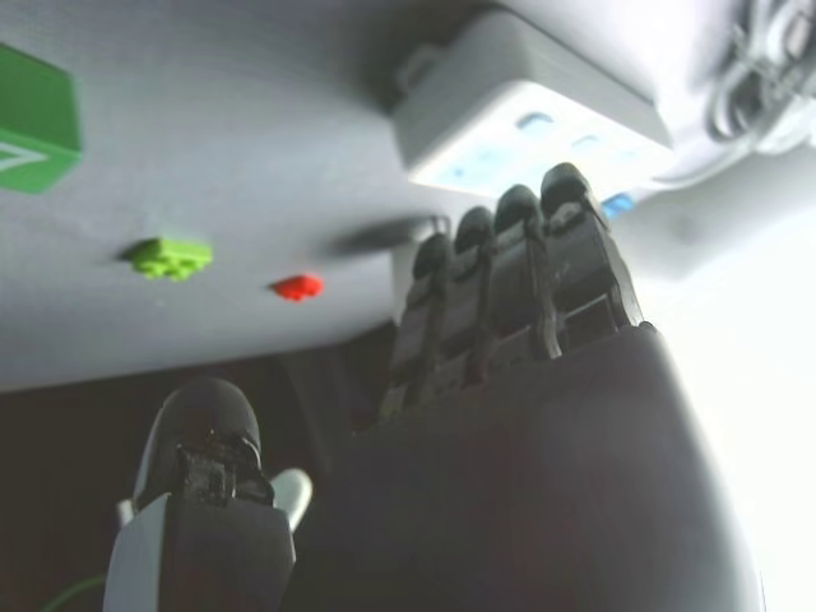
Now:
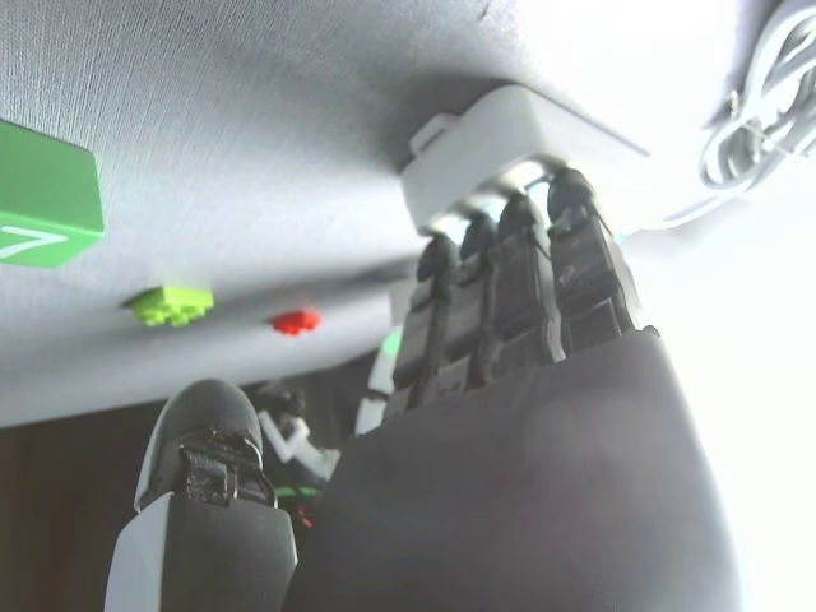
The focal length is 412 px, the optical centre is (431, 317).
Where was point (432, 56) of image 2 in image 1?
out of view
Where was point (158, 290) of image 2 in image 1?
[155, 241]
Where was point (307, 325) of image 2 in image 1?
[309, 291]
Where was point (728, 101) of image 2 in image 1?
[732, 38]
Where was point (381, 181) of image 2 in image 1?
[373, 124]
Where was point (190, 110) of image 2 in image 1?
[168, 29]
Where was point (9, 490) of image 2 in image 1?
[25, 452]
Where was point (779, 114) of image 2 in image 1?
[789, 56]
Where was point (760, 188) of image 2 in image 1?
[769, 138]
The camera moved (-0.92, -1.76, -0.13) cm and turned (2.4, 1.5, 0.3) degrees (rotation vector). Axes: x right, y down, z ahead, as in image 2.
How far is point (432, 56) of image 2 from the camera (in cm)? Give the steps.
Match in image 1: out of view, so can't triangulate
Depth ≈ 13.2 cm
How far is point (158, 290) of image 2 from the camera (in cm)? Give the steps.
Match in image 1: (155, 241)
Lens distortion: small
With the camera's turn undone = (155, 241) rotated by (-2.4, -1.5, -0.3) degrees = (141, 259)
Parallax in y = 259 - 290 = -31 px
Pixels from centre = 259 - 317 = -58 px
Depth = (focal length · move down - pixels from centre · move ahead) / parallax = (412 · (-1.76) - (-58) · (-0.13)) / (-31) = (-725.12 - 7.54) / (-31) = -732.66 / (-31) = 23.6 cm
